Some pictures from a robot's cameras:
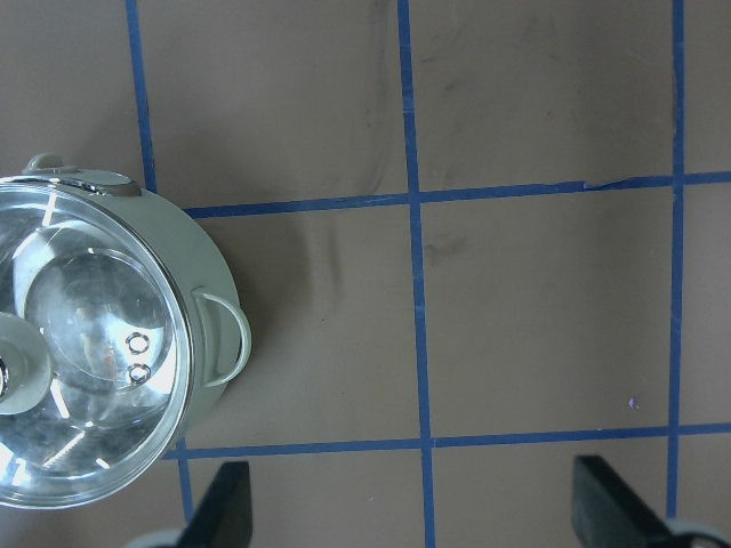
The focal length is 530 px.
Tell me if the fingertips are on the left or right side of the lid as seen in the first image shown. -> right
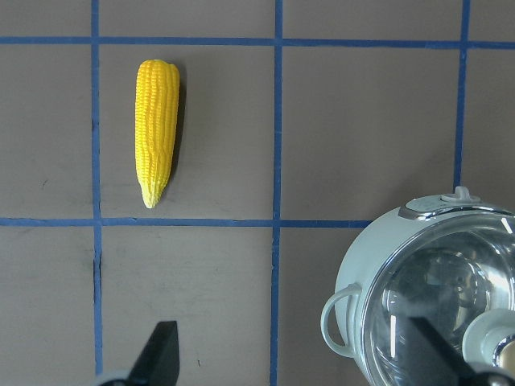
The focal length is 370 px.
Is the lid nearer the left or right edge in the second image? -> right
